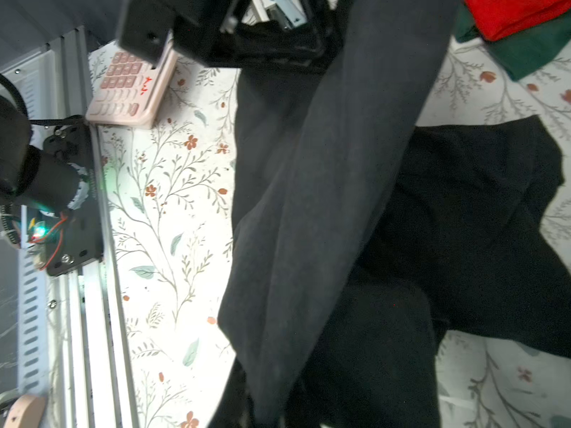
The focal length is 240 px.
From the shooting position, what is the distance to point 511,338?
21.0 cm

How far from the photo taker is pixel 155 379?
0.235m

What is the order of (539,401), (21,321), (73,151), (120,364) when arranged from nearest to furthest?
1. (539,401)
2. (120,364)
3. (21,321)
4. (73,151)

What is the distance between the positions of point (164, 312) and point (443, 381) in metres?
0.265

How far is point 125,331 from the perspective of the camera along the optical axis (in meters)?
0.250

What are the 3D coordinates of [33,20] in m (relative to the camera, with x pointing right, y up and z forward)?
(-0.429, 0.308, 0.367)

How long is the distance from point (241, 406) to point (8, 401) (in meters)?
0.351

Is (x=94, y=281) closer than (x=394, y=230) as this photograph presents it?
No

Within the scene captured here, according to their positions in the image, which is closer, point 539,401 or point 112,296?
point 539,401

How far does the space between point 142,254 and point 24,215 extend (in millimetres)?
198

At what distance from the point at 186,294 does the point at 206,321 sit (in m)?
0.035

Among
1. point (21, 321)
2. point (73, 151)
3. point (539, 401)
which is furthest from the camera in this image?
point (73, 151)

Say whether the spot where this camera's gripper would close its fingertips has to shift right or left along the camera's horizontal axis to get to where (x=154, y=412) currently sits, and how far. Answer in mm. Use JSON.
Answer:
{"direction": "left", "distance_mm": 119}

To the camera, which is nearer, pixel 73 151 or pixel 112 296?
pixel 112 296

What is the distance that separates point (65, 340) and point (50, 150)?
0.246 meters

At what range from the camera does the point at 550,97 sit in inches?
10.57

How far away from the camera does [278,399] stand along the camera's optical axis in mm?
67

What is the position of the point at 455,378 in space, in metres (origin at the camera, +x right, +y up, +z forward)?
(0.139, -0.127, 0.214)

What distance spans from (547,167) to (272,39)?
0.903 feet

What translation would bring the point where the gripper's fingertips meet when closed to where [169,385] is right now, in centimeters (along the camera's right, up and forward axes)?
(-10.7, -11.1, 13.7)

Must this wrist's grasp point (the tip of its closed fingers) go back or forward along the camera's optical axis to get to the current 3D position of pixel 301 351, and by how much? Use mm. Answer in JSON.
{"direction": "back", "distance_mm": 20}

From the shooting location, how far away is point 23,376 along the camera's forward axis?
0.246m

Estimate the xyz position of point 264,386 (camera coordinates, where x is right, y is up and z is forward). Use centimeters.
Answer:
(-0.6, -4.6, 6.9)

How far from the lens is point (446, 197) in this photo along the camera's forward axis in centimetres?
23.6

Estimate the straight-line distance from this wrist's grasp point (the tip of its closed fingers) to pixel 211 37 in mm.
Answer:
119

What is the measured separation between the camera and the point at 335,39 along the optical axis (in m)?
0.130

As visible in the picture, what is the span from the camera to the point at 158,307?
25.3cm
